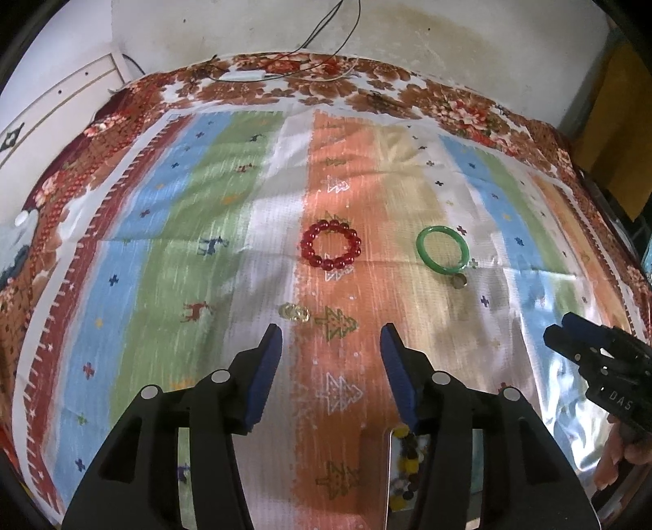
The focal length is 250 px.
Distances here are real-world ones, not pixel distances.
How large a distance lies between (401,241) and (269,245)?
165 millimetres

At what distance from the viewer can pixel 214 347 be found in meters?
0.207

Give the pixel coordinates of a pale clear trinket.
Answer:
[294, 312]

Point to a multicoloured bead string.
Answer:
(407, 448)

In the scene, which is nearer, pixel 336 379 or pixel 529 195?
pixel 336 379

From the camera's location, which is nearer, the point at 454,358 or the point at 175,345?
the point at 175,345

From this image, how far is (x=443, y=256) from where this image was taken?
30.5 centimetres

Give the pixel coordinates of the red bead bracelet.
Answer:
(331, 244)

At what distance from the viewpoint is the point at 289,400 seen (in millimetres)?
191

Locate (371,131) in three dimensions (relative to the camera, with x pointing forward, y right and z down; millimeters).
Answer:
(465, 85, -288)

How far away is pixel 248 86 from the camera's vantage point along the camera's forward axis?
0.557m

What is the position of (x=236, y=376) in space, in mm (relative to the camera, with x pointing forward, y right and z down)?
(76, -32, 37)

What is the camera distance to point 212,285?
24.2 centimetres

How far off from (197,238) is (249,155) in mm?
189

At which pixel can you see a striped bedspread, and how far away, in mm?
(171, 253), 253 mm

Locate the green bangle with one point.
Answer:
(441, 250)

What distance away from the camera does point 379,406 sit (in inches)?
7.88

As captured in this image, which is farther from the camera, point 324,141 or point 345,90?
point 345,90

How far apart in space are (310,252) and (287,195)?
9.8 centimetres

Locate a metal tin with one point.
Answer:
[390,473]

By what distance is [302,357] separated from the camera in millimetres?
217

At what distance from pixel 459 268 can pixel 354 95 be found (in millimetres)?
576

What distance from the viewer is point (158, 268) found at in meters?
0.240
